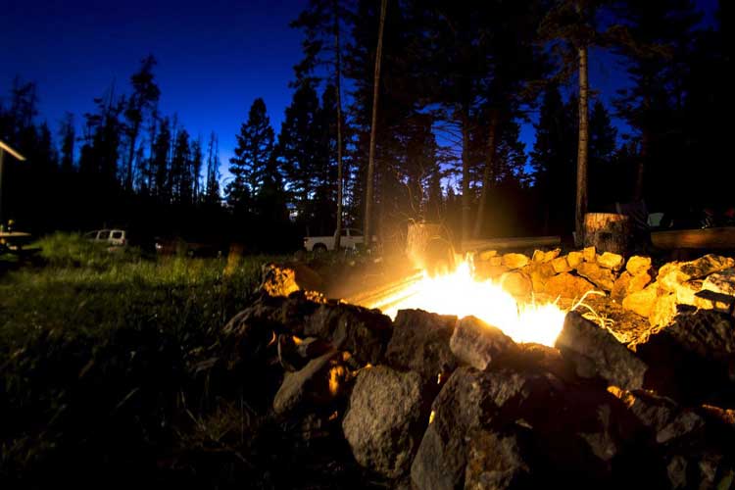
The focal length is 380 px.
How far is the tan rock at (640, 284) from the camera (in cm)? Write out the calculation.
Endpoints: (627, 287), (652, 278)
Physical size ≈ 31.7 cm
Size in the image = √((652 - 627)² + (287 - 278)²) = 27 px
Distance = focal length × physical size / size in the image = 380 × 31.7 / 27 = 446.1 cm
